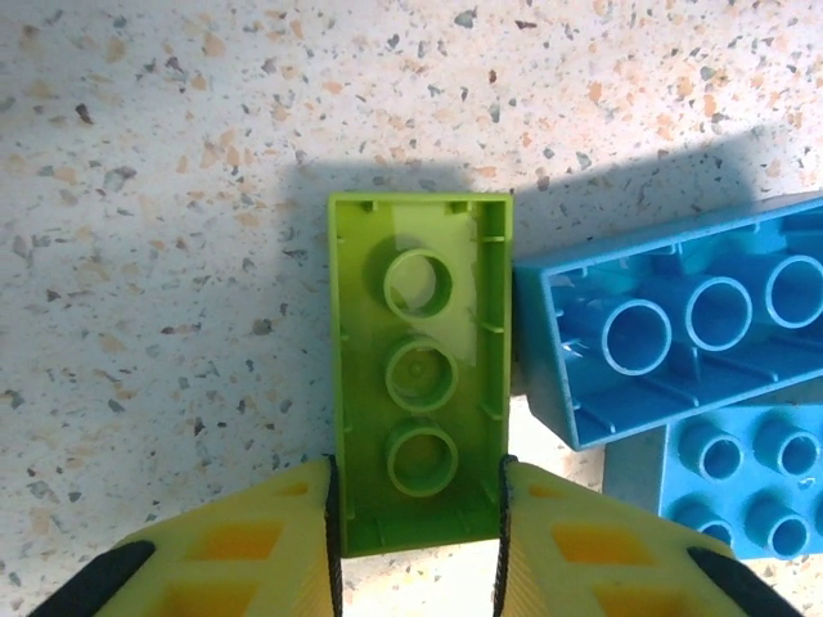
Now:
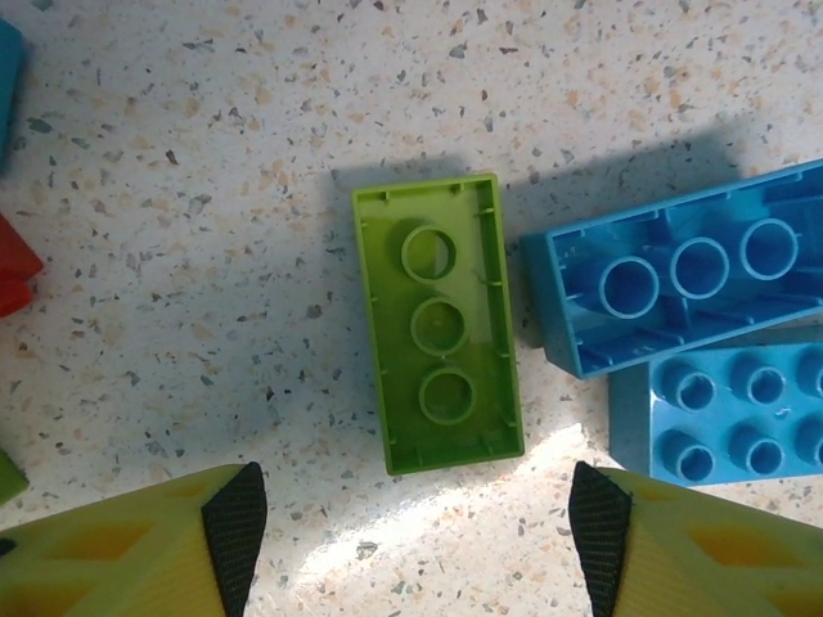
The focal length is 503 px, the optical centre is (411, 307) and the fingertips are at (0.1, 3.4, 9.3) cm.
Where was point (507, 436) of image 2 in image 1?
[488, 513]
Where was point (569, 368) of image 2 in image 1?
[561, 434]
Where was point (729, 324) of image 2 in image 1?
[748, 378]
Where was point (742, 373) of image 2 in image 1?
[770, 437]
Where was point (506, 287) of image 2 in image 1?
[508, 335]
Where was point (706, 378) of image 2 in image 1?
[733, 443]
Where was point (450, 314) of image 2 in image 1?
[436, 361]
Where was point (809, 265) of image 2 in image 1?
out of view
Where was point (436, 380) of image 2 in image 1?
[410, 441]
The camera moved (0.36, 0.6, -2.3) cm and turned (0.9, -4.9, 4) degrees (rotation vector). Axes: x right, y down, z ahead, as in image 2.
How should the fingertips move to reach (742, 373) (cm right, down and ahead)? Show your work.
Match in image 1: (770, 437)
Lens distortion: small
Corrected for the turn = (770, 437) rotated by (-0.9, 4.9, -4) degrees = (850, 426)
Shift in x = 850 - 742 = 108 px
Pixels from centre = 850 - 411 = 439 px
Depth = (focal length * move right - pixels from centre * move ahead) / shift = (503 * 0.36 - 439 * (-2.3)) / 108 = (181.08 - (-1009.7)) / 108 = 1190.78 / 108 = 11.0 cm
Right of the camera ~ 7.4 cm
Down from the camera ~ 1.5 cm
Offset = (right, down, depth) - fingertips = (7.4, 1.5, 11.0) - (0.1, 3.4, 9.3) = (7.3, -1.9, 1.7) cm
Is that point where the fingertips would close? no
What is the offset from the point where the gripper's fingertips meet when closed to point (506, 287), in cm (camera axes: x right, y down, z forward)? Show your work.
Match in image 1: (508, 335)
Lens distortion: small
Corrected for the turn = (508, 335) rotated by (-0.9, 4.9, -4) degrees = (556, 335)
Shift in x = 556 - 506 = 50 px
Pixels from centre = 556 - 411 = 145 px
Depth = (focal length * move right - pixels from centre * move ahead) / shift = (503 * 0.36 - 145 * (-2.3)) / 50 = (181.08 - (-333.5)) / 50 = 514.58 / 50 = 10.3 cm
Right of the camera = (x - centre x) * depth / focal length = (506 - 411) * 10.3 / 503 = 1.9 cm
Down from the camera = (y - centre y) * depth / focal length = (287 - 307) * 10.3 / 503 = -0.4 cm
Offset = (right, down, depth) - fingertips = (1.9, -0.4, 10.3) - (0.1, 3.4, 9.3) = (1.8, -3.8, 1.0) cm
Is that point where the fingertips would close? no
